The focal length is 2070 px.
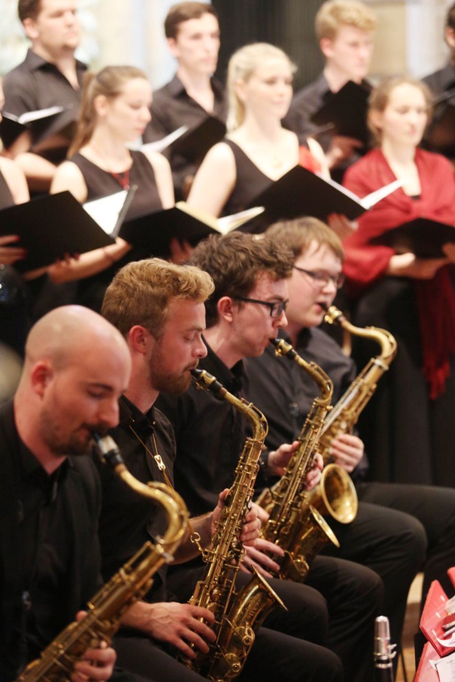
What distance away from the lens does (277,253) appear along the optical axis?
21.3 ft

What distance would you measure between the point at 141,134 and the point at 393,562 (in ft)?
10.6

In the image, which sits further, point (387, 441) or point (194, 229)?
point (387, 441)

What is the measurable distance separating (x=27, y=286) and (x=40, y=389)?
374 cm

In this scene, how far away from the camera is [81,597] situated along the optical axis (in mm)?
4316

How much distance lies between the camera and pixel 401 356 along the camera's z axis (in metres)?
9.08

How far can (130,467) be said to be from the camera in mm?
5066

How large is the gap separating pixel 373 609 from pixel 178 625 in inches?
67.4

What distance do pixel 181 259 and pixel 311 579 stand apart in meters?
1.45

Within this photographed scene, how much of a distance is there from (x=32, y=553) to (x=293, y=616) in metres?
2.11

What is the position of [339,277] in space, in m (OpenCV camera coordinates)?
(0.44, -0.25, 8.02)

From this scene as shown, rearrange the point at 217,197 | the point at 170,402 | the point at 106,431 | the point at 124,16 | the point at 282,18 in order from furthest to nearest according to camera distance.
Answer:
1. the point at 282,18
2. the point at 124,16
3. the point at 217,197
4. the point at 170,402
5. the point at 106,431

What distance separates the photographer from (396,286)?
30.2 ft

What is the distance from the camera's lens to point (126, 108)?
8.49 m

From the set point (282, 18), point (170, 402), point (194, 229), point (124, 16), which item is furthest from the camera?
point (282, 18)

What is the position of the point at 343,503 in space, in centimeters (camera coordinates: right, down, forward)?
(39, 55, 704)

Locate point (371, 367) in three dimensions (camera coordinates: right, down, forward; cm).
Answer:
(57, 10, 815)

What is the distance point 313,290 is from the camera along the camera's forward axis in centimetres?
753

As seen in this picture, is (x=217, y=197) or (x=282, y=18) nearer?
(x=217, y=197)

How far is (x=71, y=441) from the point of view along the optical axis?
4000 millimetres

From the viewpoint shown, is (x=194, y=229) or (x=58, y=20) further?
(x=58, y=20)

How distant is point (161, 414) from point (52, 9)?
3521 mm

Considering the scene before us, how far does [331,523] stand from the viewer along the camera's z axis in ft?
23.7
